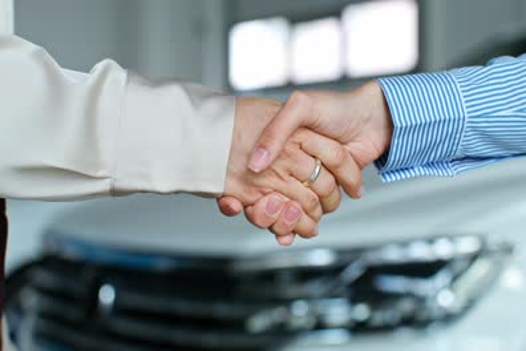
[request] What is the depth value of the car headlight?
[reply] 3.30 m.
